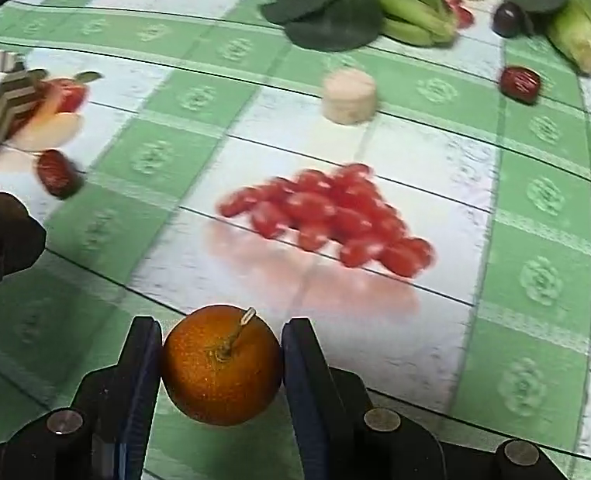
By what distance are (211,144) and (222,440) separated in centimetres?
14.4

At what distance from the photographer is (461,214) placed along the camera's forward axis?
0.21 meters

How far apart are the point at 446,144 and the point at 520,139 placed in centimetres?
4.6

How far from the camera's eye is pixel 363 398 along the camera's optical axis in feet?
0.29

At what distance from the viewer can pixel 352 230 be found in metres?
0.20

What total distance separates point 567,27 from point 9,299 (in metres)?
0.37

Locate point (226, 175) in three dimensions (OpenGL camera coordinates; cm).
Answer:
(-3.3, 3.0, -22.3)

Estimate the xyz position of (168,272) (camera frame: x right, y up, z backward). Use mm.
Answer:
(-52, -14, -193)

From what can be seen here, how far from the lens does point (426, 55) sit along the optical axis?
10.96 inches

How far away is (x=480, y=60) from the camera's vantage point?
0.909 feet

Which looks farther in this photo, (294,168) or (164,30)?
(164,30)

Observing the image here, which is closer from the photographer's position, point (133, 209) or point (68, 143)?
point (133, 209)

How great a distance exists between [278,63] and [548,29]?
203 millimetres

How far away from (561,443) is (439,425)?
52 mm

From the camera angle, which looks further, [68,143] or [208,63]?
[208,63]

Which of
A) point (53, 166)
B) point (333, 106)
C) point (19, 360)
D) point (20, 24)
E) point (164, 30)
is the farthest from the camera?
point (20, 24)

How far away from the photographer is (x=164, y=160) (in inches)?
9.01

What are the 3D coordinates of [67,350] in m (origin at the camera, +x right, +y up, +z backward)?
(-0.089, -0.046, -0.171)

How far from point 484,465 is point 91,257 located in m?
0.18

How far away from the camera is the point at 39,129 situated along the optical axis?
24.7cm

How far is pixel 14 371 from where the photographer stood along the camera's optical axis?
0.16 metres

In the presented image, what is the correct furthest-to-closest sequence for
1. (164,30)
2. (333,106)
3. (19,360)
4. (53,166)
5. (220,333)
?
(164,30) → (333,106) → (53,166) → (19,360) → (220,333)

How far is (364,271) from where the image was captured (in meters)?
0.19
